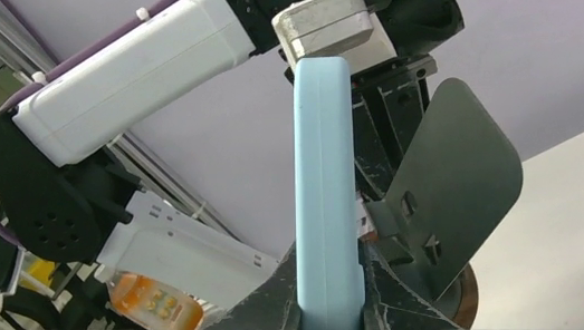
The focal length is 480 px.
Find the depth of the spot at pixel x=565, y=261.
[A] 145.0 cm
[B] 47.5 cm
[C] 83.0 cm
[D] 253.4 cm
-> [B] 47.5 cm
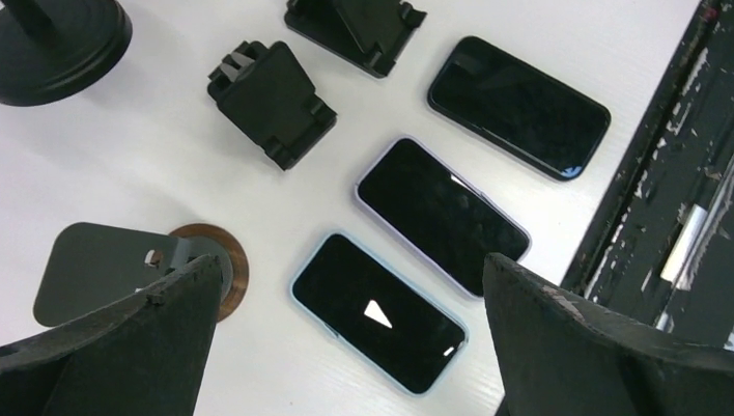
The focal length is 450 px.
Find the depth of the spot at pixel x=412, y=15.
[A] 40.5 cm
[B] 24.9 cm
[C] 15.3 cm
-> [A] 40.5 cm
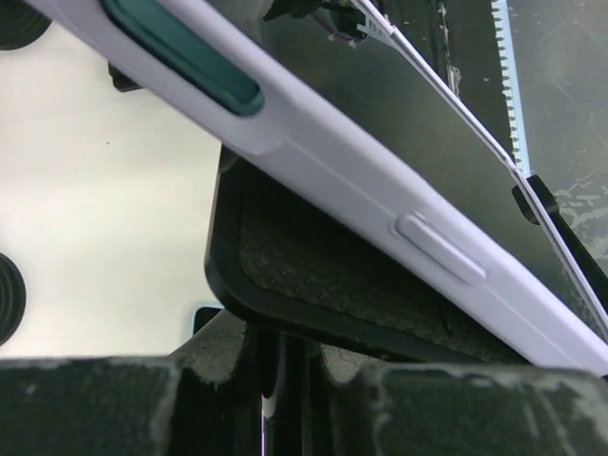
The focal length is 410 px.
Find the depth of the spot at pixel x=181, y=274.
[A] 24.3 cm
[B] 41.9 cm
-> [B] 41.9 cm
